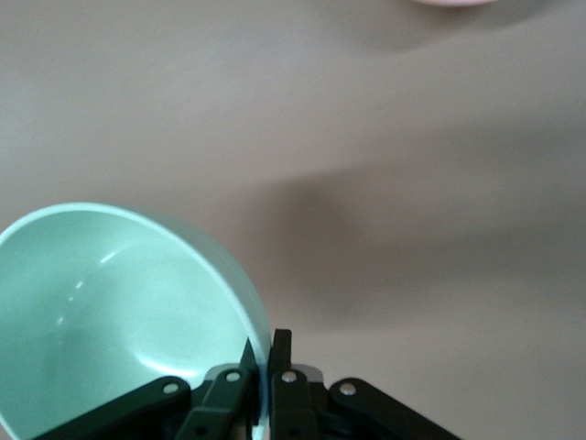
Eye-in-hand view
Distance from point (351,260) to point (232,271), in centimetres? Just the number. 16.4
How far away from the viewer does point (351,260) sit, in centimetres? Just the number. 28.6
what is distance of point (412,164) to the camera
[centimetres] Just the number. 25.2
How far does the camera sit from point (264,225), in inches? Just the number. 11.5
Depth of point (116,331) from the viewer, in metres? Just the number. 0.188
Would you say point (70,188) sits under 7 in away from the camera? Nope.
